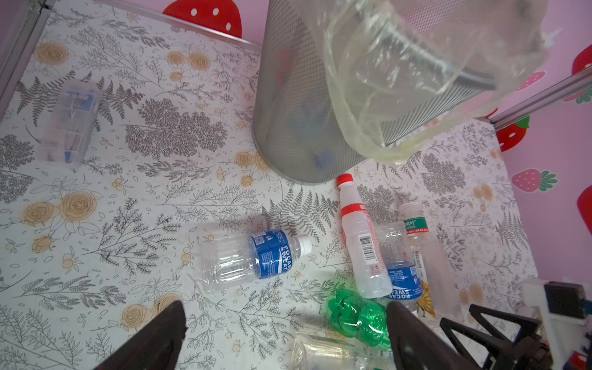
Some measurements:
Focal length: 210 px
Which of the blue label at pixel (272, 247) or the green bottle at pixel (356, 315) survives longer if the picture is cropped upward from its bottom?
The blue label
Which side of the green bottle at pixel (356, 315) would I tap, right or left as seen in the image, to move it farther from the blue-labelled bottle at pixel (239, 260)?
Left
